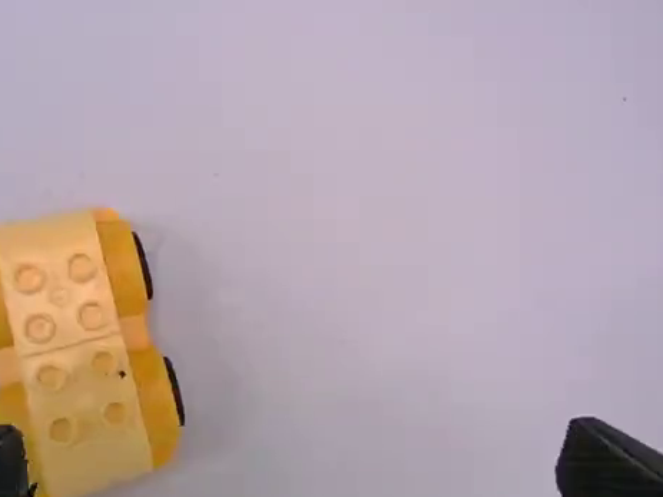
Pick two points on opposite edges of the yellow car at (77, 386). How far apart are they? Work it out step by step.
Physical span ≈ 8.9 cm
Opposite edges: (36, 220), (103, 487)
Span in pixels = √((103 - 36)² + (487 - 220)²) = 275 px
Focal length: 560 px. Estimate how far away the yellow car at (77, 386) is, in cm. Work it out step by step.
Distance = focal length × physical span / span in pixels = 560 × 8.9 / 275 = 18.1 cm
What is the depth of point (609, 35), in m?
0.345
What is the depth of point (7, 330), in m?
0.179
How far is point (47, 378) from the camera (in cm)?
17.1
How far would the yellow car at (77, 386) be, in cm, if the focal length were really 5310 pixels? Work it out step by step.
Distance = focal length × physical span / span in pixels = 5310 × 8.9 / 275 = 171.9 cm
